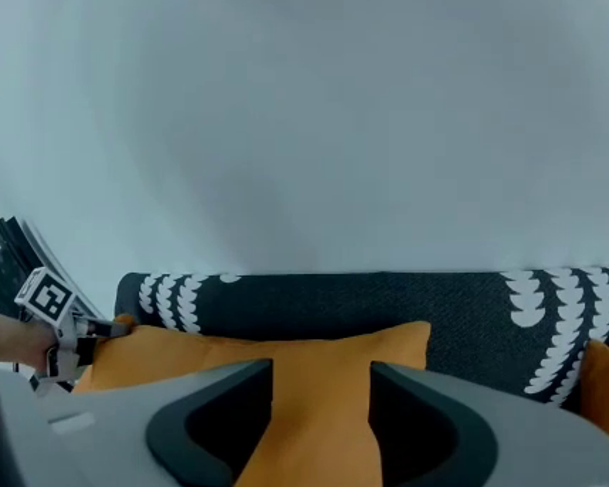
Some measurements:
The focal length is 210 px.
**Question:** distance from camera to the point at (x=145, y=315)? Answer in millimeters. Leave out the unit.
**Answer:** 365

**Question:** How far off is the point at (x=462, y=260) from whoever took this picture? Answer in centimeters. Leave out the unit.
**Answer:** 22.3

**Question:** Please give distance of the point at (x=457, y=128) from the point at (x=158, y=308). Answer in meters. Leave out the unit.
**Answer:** 0.503

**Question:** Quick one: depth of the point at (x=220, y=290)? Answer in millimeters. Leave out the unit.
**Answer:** 300

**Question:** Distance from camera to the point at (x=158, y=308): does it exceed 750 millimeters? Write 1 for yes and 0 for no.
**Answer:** 0

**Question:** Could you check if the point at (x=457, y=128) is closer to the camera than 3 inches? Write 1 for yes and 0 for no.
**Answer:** 0

